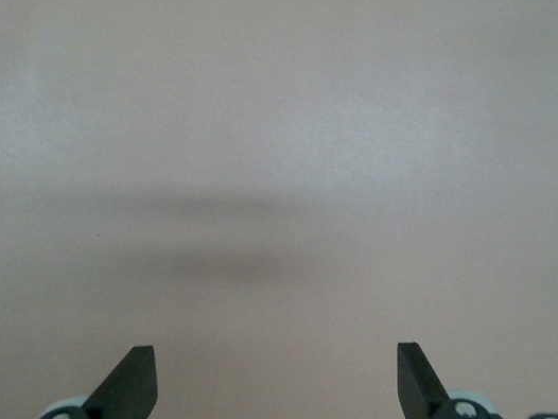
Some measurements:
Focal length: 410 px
The depth at the spot at pixel <201, 402> is 61.0 centimeters.
From the spot at pixel <144, 272> to the spot at pixel <201, 402> it is 20.8 centimeters.
Relative to the camera, the spot at pixel <5, 152> sits at a depth of 58.5 centimeters.
